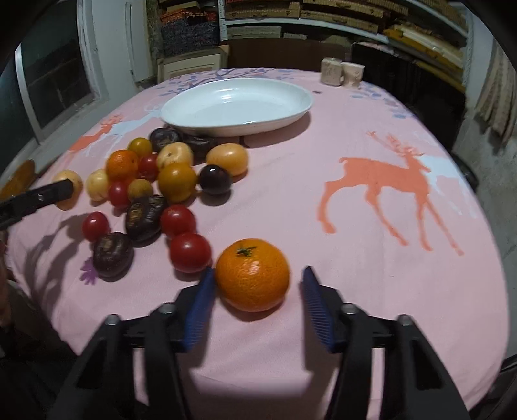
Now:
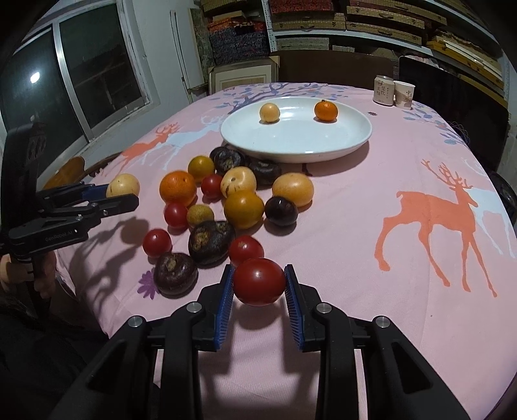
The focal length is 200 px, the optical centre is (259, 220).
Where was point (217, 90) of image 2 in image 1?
[164, 80]
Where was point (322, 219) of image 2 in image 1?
[259, 186]
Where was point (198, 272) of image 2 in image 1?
[134, 250]
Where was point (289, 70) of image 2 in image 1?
[238, 59]
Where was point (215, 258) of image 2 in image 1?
[149, 233]
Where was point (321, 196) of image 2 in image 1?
[258, 165]
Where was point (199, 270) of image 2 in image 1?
[136, 249]
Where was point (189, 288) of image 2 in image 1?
[125, 268]
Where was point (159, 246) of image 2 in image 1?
[98, 229]
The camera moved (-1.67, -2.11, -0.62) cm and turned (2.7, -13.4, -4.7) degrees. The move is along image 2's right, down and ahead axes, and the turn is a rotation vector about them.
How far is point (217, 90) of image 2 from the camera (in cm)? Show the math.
Match in image 1: (164, 80)
Lens distortion: too large to triangulate
Estimated depth: about 143.4 cm
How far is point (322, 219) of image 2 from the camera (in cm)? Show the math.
Match in image 1: (259, 186)
Lens distortion: small
Corrected for the turn = (259, 186) rotated by (-2.7, 13.4, 4.7) degrees = (309, 197)
Disparity in y = 197 - 219 = -22 px
Pixels from centre = 197 - 220 = -23 px
Depth = (focal length * move down - pixels from centre * move ahead) / disparity = (200 * (-2.11) - (-23) * (-0.62)) / (-22) = (-422 - 14.26) / (-22) = -436.26 / (-22) = 19.8 cm
